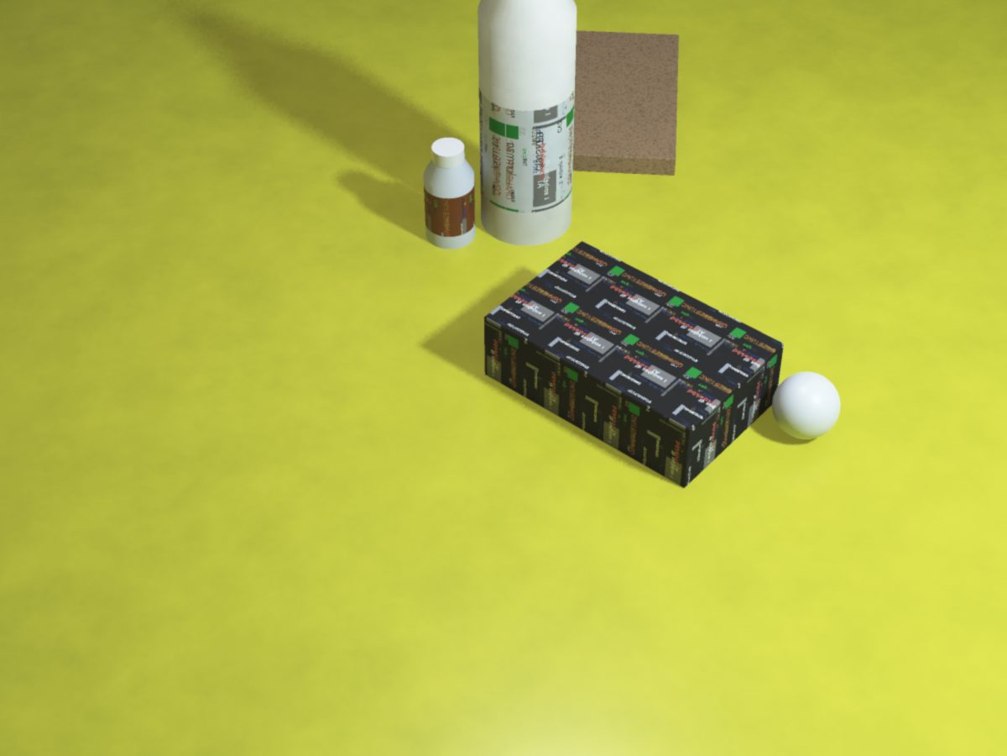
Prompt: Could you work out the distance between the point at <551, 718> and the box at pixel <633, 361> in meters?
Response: Roughly 0.33 metres.

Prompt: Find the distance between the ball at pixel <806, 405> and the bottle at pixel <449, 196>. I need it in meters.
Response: Looks like 0.40 metres.

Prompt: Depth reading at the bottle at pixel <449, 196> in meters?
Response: The depth is 1.69 metres.

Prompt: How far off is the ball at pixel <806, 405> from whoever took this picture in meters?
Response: I'd estimate 1.51 metres.

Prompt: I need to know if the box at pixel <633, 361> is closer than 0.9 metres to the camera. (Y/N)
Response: N

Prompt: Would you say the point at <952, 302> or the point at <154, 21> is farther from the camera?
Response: It's the point at <154, 21>.

